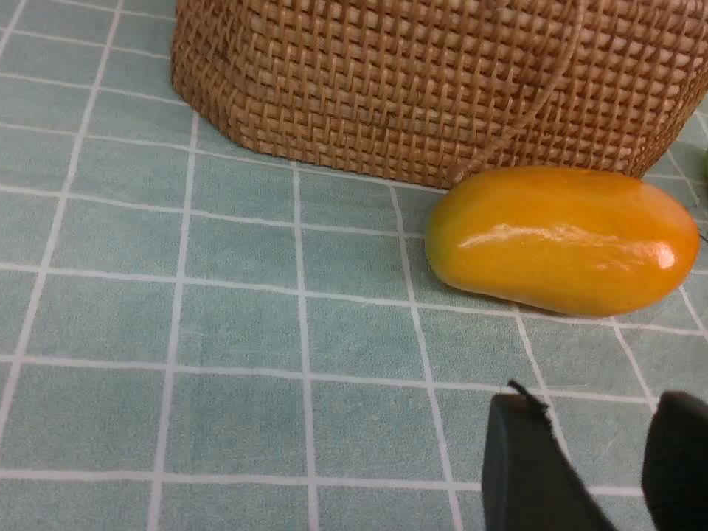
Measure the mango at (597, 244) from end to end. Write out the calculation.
Real span: about 11.1 cm
Edges: (427, 223), (696, 257)
Span in pixels = sqrt((696 - 427)^2 + (257 - 223)^2) = 271 px
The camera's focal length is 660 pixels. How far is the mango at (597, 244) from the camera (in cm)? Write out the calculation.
Distance from the camera = focal length * real span / span in pixels = 660 * 11.1 / 271 = 27.0 cm
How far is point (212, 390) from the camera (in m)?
0.231
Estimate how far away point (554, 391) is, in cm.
27.2
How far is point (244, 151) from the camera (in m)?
0.328
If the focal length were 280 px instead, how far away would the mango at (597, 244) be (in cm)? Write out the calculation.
Distance from the camera = focal length * real span / span in pixels = 280 * 11.1 / 271 = 11.5 cm
